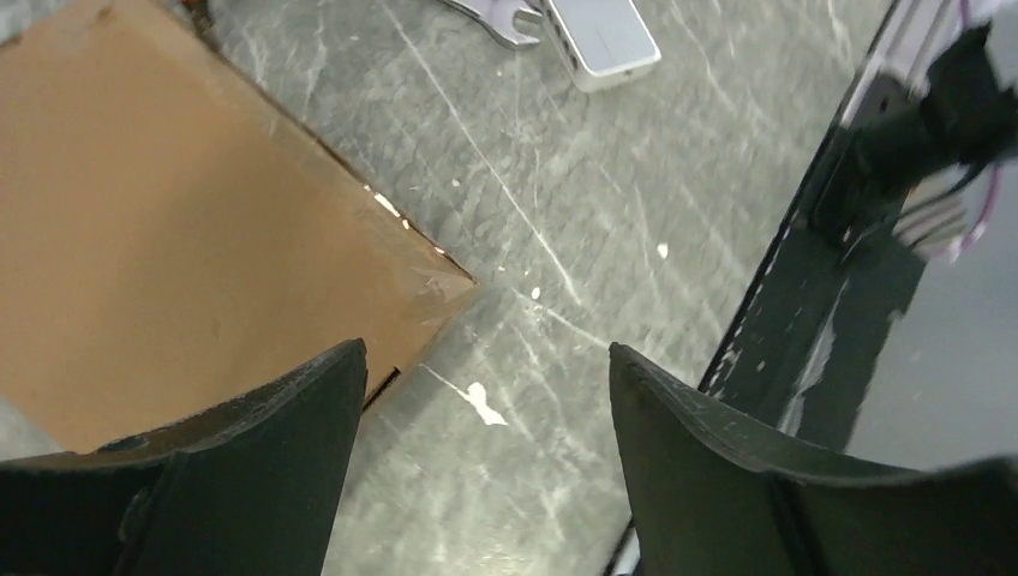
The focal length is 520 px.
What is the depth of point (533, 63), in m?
0.403
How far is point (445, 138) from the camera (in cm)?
37.0
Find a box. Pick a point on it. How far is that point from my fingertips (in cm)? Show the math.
Where the fingertips would meet: at (486, 352), depth ≈ 14.9 cm
Box: at (207, 252), depth ≈ 25.5 cm
Forward = object depth − fingertip depth = 25.5 − 14.9 = 10.6 cm
Right of the fingertips ≈ -14.3 cm
Down from the fingertips ≈ -3.7 cm
Total distance = √(forward² + right² + down²) = √(10.6² + (-14.3)² + (-3.7)²) = 18.2 cm
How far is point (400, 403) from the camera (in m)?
0.319
